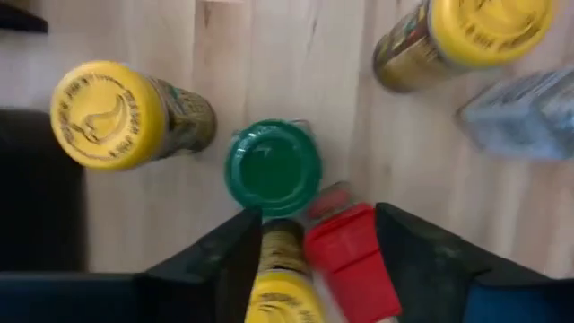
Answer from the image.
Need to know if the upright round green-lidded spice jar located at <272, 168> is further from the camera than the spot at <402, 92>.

No

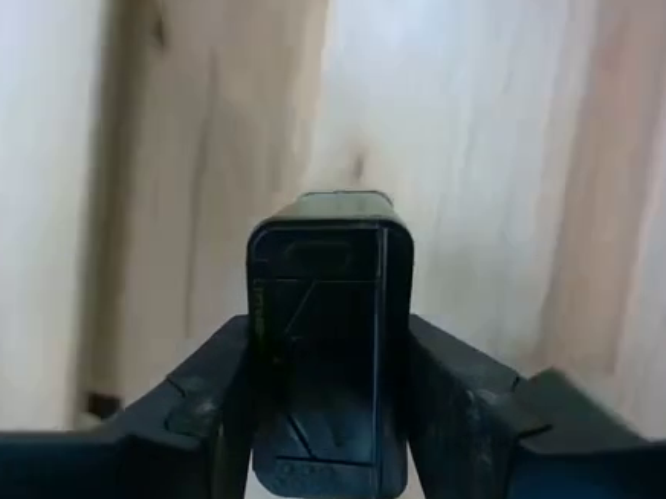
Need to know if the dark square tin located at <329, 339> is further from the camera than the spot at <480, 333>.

No

